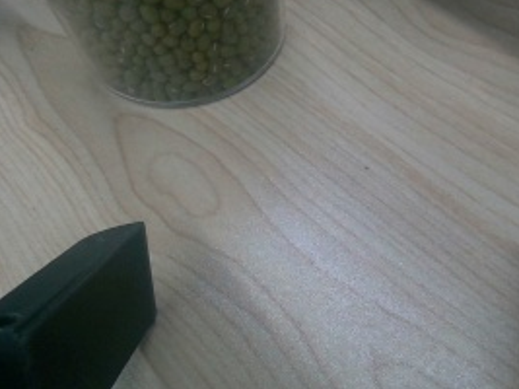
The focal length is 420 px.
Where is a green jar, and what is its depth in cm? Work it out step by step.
Position in the image: (177, 35)
Edge pixels: (80, 41), (280, 41)
Span in the image = 280 − 80 = 200 px
Real span ≈ 5.2 cm
Distance = focal length × real span / span in the image = 420 × 5.2 / 200 = 10.9 cm
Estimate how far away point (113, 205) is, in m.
0.105
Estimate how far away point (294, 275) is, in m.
0.095
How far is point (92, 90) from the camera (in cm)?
12.3
